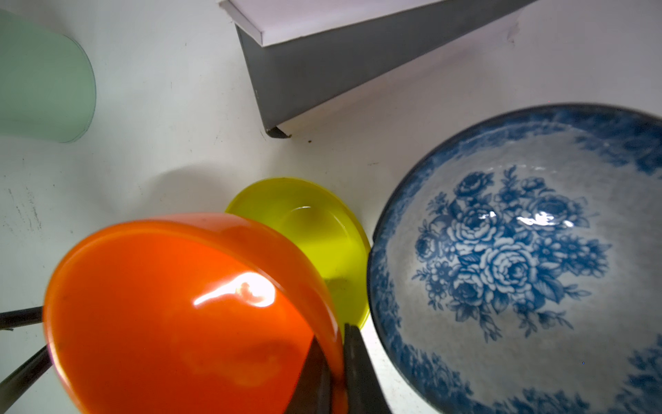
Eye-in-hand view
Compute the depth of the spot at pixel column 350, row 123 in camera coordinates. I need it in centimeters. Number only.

17.7

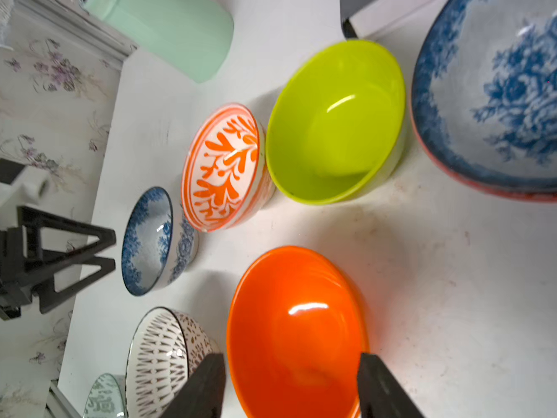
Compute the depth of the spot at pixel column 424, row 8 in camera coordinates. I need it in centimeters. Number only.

21.9

